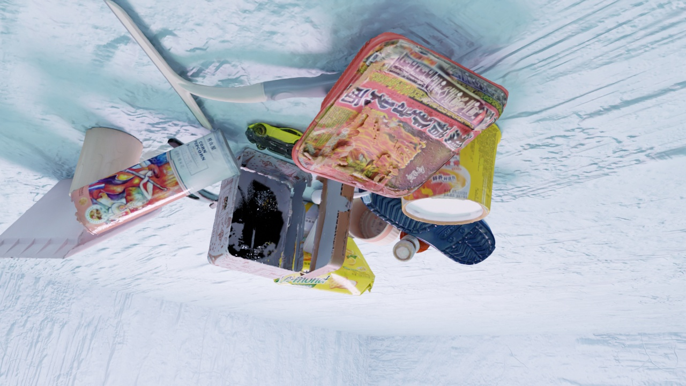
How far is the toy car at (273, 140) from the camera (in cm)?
68.1
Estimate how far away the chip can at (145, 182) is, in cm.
68.2
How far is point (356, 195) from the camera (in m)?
0.769
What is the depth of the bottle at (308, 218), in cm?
94.6
